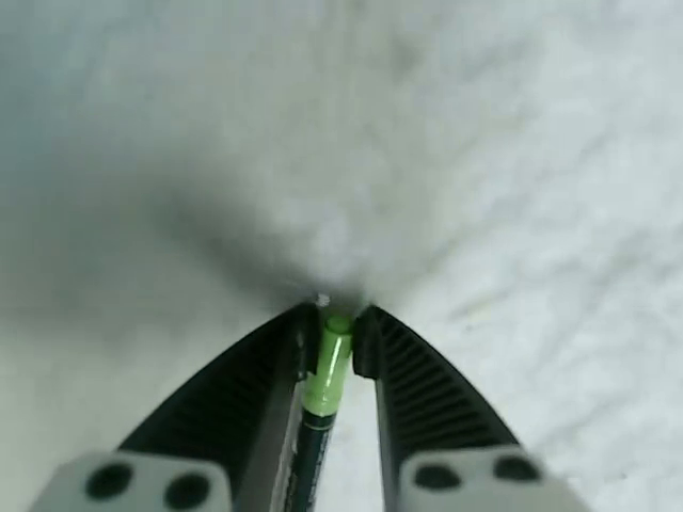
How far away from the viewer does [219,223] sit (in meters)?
0.130

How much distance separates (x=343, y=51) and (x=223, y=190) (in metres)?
0.046

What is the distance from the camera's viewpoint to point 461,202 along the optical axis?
0.421 feet

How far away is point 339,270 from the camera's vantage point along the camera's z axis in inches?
5.40

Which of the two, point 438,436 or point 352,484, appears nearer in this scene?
point 438,436

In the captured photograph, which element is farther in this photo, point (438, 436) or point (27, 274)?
point (27, 274)

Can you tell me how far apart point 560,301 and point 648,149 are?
4.7cm

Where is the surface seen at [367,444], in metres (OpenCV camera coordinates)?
(0.005, 0.066, 0.170)

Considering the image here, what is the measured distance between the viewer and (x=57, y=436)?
0.164m

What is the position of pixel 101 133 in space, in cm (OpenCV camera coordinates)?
(-6.2, -3.0, 12.0)

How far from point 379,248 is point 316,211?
2.0cm

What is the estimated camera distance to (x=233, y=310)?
14.3cm

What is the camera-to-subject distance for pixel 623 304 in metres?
0.141

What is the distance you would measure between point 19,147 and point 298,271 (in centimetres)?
7.7

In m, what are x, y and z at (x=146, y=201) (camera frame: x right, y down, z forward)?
(-0.054, -0.015, 0.127)

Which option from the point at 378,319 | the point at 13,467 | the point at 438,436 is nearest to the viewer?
the point at 438,436

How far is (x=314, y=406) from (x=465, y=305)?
53mm

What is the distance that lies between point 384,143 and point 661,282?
0.089m

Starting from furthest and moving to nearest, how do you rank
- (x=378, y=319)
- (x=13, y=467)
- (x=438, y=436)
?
(x=13, y=467)
(x=378, y=319)
(x=438, y=436)

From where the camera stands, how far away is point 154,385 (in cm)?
15.4

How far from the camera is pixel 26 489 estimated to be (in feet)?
0.575

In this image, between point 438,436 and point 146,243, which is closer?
point 438,436

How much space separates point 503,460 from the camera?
0.258ft
